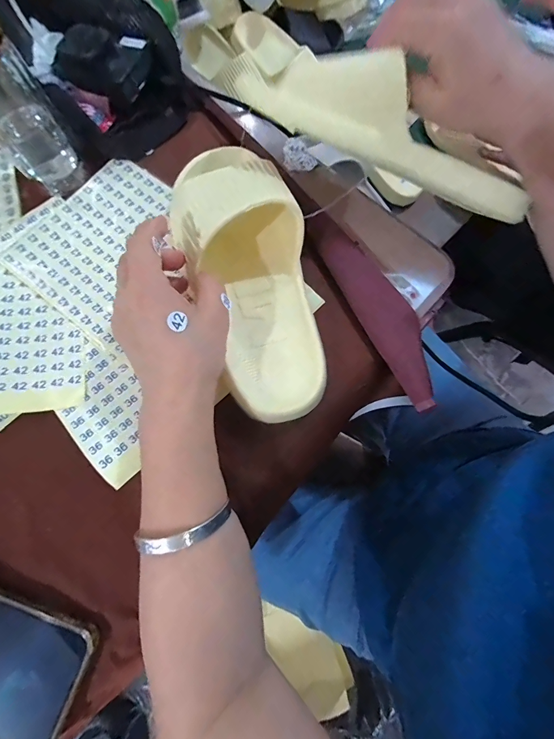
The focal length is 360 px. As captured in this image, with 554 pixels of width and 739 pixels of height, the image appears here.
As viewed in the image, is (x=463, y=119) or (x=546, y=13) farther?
(x=546, y=13)

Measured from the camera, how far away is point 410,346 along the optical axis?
0.30 m

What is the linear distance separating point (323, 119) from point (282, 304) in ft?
0.46

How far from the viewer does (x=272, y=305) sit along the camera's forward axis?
0.29 meters

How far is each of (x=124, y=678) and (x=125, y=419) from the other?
178 millimetres

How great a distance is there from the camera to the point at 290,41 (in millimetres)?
666

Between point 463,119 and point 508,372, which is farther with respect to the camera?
point 508,372

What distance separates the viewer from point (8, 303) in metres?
0.32

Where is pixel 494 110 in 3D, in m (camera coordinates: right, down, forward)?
(0.156, -0.186, 0.256)

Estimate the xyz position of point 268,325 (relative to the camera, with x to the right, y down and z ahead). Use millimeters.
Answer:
(-7, -36, 286)

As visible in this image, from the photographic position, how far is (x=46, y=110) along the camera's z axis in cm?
31.3

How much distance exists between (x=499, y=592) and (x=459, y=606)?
0.02 meters

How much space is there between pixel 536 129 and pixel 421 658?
35.3 cm

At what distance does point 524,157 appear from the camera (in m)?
0.27

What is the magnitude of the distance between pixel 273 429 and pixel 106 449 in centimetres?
13.0

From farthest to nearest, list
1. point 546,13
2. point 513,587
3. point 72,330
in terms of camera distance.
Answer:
point 546,13, point 72,330, point 513,587

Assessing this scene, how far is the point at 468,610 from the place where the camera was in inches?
7.73

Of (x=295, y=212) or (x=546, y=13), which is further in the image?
(x=546, y=13)

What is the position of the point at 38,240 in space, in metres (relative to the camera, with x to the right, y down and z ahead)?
(-0.224, -0.121, 0.333)

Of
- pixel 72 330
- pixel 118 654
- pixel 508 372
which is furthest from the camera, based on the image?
pixel 508 372

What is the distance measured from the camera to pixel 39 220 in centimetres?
34.1

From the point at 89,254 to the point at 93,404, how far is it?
5.60 inches

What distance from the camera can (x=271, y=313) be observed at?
0.29 meters
